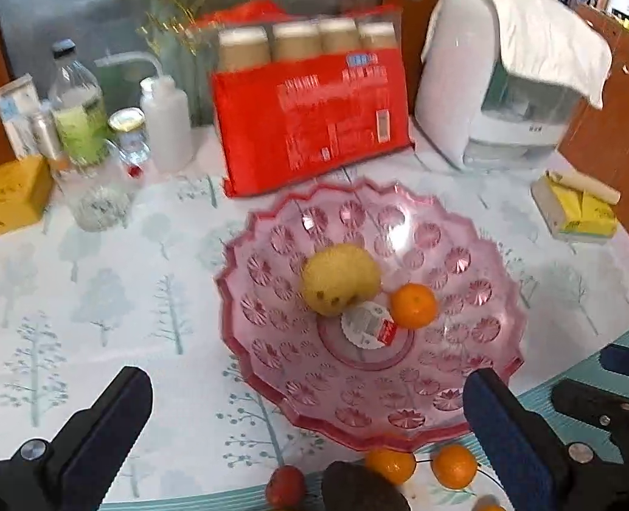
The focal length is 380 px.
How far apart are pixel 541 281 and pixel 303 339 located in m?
0.322

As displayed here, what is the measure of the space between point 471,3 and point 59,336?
626 millimetres

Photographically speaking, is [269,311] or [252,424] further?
[269,311]

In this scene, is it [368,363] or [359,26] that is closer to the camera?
[368,363]

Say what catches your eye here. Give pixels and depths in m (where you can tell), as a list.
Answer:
- pink cut-glass fruit bowl [245,358]
- orange [413,305]: 0.340 m
- cloth [544,41]: 0.365 m
- yellow pear [339,279]: 0.318 m
- yellow tissue pack [576,215]: 0.449 m
- dark avocado [365,507]: 0.212 m

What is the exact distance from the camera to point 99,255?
382mm

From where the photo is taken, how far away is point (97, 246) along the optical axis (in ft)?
1.279

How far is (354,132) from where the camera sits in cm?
46.7

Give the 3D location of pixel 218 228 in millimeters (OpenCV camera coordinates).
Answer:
(-112, -32, 424)

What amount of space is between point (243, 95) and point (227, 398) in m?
0.305

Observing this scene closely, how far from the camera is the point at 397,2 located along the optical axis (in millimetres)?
489

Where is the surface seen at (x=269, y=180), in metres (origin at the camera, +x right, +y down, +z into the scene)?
(-0.054, -0.089, 0.438)

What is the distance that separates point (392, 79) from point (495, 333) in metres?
0.351

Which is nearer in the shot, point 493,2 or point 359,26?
point 493,2

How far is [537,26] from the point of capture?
0.358 m

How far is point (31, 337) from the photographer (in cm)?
30.5

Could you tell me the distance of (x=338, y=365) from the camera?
0.328 meters

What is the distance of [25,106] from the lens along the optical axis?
40.2 centimetres
